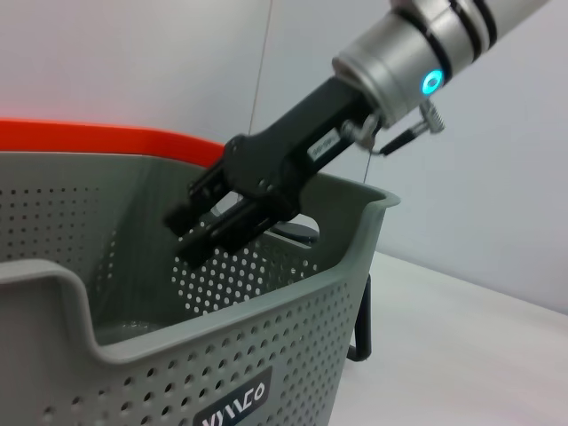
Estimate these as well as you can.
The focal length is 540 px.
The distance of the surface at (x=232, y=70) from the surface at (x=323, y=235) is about 25 cm.
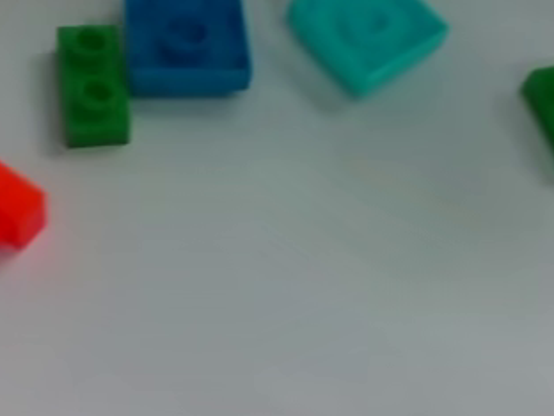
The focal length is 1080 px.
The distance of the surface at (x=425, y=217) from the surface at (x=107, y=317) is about 8 cm.
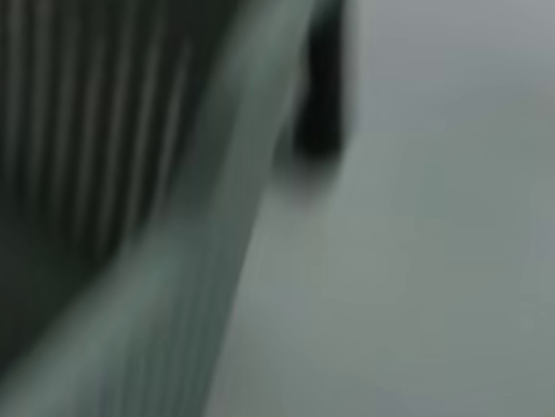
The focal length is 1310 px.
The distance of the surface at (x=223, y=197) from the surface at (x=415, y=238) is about 19 cm.
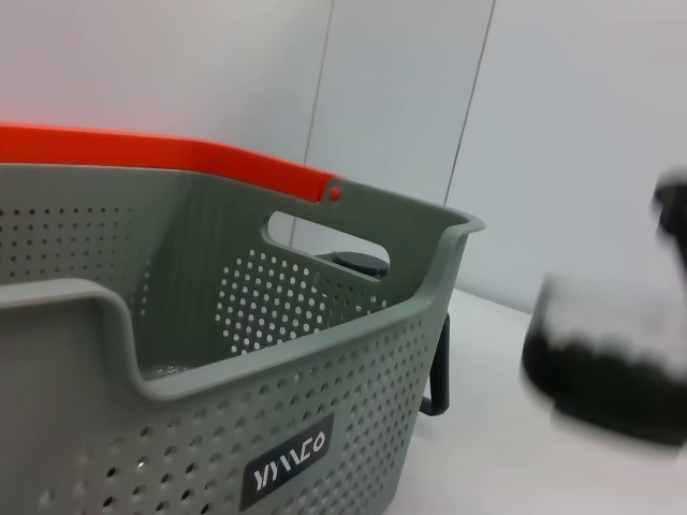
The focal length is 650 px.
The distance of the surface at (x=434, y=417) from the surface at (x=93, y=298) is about 44 cm.
